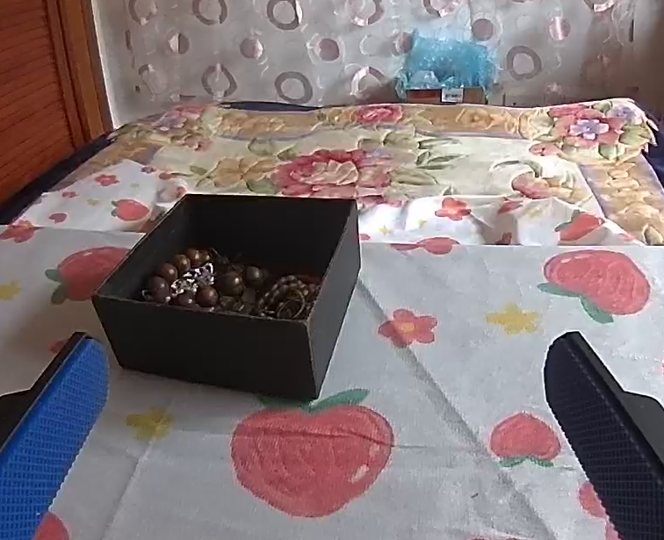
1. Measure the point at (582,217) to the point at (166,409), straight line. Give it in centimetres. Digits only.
72
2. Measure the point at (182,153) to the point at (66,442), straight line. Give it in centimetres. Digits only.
127
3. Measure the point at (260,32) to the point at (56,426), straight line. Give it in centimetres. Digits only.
220
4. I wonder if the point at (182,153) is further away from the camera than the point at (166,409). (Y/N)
Y.
